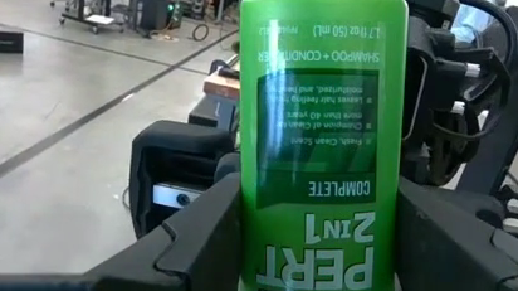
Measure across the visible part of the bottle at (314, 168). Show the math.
Real size ≈ 3.5 cm
Endpoints: (241, 168), (397, 170)
Size in pixels = √((397 − 241)² + (170 − 168)²) = 156 px
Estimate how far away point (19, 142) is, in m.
2.516
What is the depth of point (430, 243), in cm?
7.8
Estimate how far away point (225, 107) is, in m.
1.612
